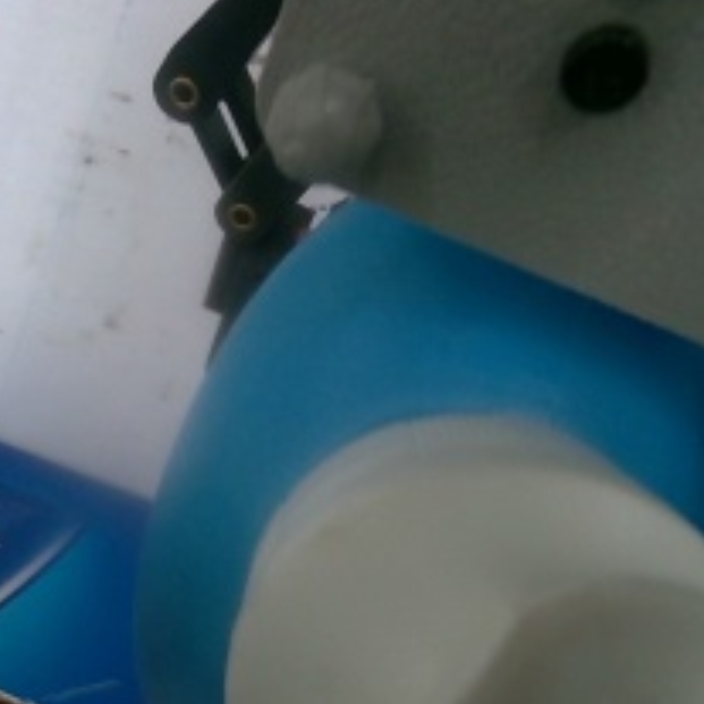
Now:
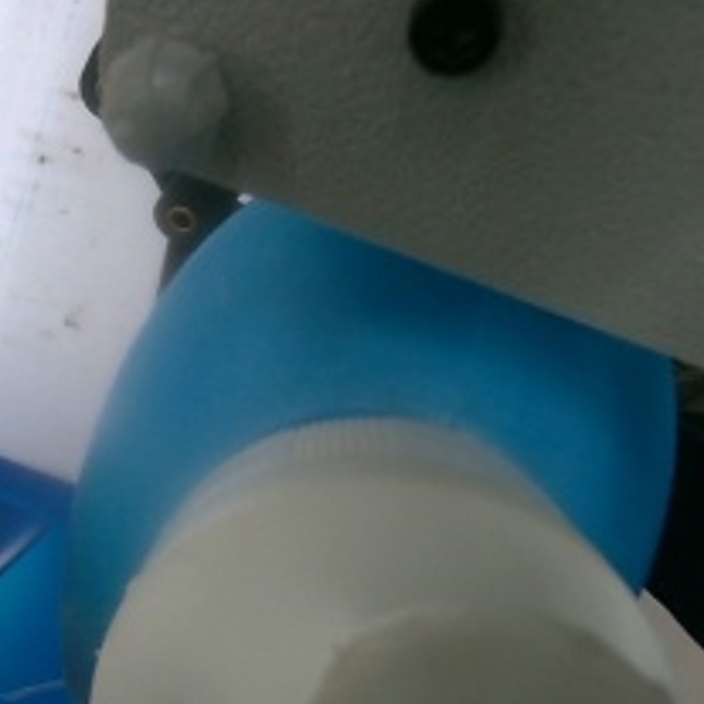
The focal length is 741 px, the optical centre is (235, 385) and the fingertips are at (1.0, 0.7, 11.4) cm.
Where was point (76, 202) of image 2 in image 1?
[121, 203]
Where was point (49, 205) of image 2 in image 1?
[93, 206]
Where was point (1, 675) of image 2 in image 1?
[48, 675]
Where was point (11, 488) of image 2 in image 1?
[45, 486]
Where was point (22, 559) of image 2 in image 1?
[62, 558]
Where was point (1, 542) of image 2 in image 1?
[38, 541]
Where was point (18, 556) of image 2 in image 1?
[59, 555]
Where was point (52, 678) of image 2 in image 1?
[105, 678]
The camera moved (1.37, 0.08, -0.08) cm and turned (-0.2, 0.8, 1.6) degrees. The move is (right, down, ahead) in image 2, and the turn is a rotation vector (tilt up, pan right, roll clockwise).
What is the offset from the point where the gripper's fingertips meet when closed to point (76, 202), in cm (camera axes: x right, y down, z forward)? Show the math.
In image 1: (121, 203)
Lens distortion: small
Corrected for the turn = (121, 203) rotated by (0.2, -0.8, -1.6) degrees = (105, 203)
Parallax in x = 105 - 76 = 29 px
Pixels from centre = 105 - 235 = -130 px
Depth = (focal length * move right - pixels from centre * move ahead) / parallax = (741 * 1.37 - (-130) * (-0.08)) / 29 = (1015.17 - 10.4) / 29 = 1004.77 / 29 = 34.6 cm
Right of the camera = (x - centre x) * depth / focal length = (76 - 235) * 34.6 / 741 = -7.4 cm
Down from the camera = (y - centre y) * depth / focal length = (202 - 385) * 34.6 / 741 = -8.5 cm
Offset = (right, down, depth) - fingertips = (-7.4, -8.5, 34.6) - (1.0, 0.7, 11.4) = (-8.4, -9.2, 23.2) cm
If I closed now, would that point be between the fingertips? no
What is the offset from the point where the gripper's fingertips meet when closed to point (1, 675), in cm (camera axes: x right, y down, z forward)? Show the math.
In image 1: (48, 675)
Lens distortion: small
Corrected for the turn = (48, 675) rotated by (0.2, -0.8, -1.6) degrees = (45, 678)
Parallax in x = 45 - 1 = 44 px
Pixels from centre = 45 - 235 = -190 px
Depth = (focal length * move right - pixels from centre * move ahead) / parallax = (741 * 1.37 - (-190) * (-0.08)) / 44 = (1015.17 - 15.2) / 44 = 999.97 / 44 = 22.7 cm
Right of the camera = (x - centre x) * depth / focal length = (1 - 235) * 22.7 / 741 = -7.2 cm
Down from the camera = (y - centre y) * depth / focal length = (675 - 385) * 22.7 / 741 = 8.9 cm
Offset = (right, down, depth) - fingertips = (-7.2, 8.9, 22.7) - (1.0, 0.7, 11.4) = (-8.2, 8.2, 11.3) cm
If I closed now, would that point be between the fingertips? no
